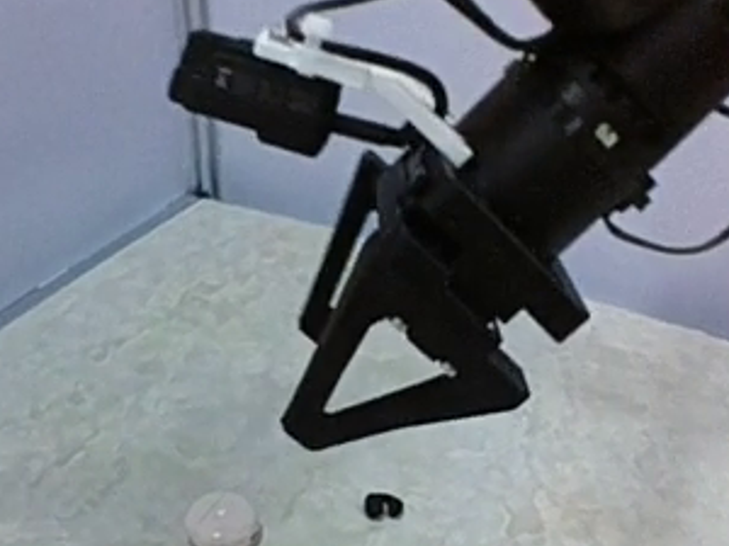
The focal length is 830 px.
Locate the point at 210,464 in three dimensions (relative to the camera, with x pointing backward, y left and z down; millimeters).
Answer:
(-592, 113, 142)

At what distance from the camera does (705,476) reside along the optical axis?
606mm

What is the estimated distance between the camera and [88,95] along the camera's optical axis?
2.754ft

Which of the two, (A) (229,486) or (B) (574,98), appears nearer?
(B) (574,98)

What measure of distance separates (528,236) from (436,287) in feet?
0.140

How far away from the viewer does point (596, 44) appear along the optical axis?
0.237 metres

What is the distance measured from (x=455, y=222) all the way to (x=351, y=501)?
381 mm

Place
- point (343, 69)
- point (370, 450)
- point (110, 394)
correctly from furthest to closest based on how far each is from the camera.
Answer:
point (110, 394) > point (370, 450) > point (343, 69)

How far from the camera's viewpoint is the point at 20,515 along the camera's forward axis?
52.8cm

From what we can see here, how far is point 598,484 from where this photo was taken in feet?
1.957

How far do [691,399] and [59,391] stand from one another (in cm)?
54.8

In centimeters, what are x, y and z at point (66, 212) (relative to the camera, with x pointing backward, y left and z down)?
(-85.0, 31.7, -7.0)

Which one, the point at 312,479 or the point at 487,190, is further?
the point at 312,479

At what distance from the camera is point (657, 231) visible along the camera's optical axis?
33.03 inches

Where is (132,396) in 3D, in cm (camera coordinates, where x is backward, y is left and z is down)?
(-65.7, 19.0, 10.1)

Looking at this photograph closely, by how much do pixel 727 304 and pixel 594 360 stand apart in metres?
0.212

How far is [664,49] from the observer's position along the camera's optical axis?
0.231m

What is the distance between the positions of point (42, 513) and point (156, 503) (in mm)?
83

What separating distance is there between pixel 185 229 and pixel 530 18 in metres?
0.446

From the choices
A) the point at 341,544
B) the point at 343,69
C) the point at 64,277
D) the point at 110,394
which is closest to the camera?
the point at 343,69

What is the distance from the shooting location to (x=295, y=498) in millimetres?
567

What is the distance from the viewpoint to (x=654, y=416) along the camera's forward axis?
0.670 meters
